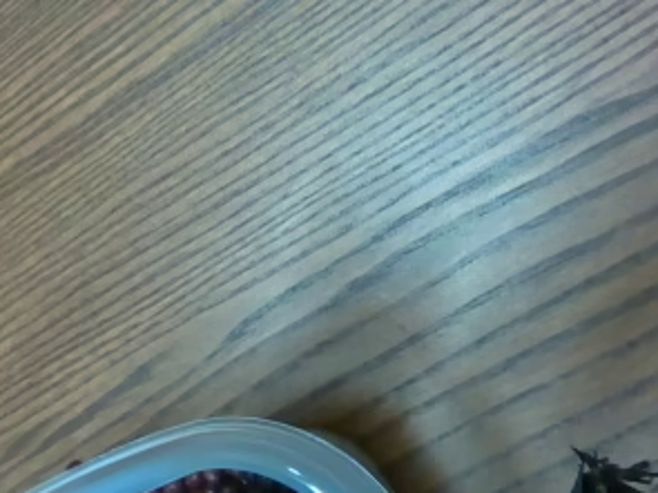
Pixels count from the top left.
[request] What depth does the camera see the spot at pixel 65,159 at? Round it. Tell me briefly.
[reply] Around 10 inches.
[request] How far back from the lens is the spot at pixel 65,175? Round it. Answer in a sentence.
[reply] The spot at pixel 65,175 sits about 10 inches away.
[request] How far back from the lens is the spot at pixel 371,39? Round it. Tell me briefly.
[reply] Estimated at 9 inches.
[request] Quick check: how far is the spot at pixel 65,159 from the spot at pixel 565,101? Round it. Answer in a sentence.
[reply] I get 7 inches.
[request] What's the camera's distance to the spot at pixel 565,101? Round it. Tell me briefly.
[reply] 8 inches.
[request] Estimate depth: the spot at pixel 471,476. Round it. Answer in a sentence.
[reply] That's 9 inches.
